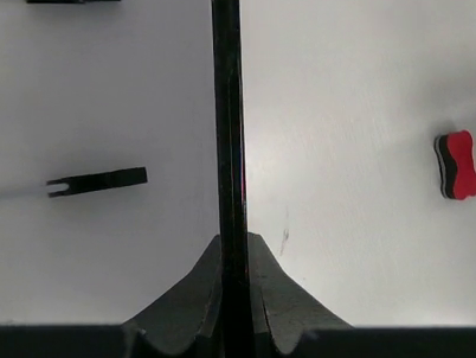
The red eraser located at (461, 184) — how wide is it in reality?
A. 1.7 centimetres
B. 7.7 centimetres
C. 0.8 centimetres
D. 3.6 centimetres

D

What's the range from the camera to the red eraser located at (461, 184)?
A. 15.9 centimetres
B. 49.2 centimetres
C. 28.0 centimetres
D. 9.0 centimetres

B

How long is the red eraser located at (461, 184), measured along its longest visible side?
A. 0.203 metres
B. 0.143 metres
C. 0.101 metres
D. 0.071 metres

D

